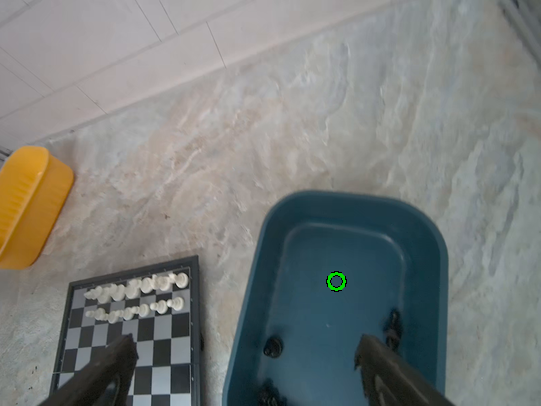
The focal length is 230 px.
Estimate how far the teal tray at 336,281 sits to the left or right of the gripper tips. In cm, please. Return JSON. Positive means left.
{"left_cm": -11.1}
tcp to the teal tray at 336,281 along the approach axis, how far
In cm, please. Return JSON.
{"value_cm": 14.5}
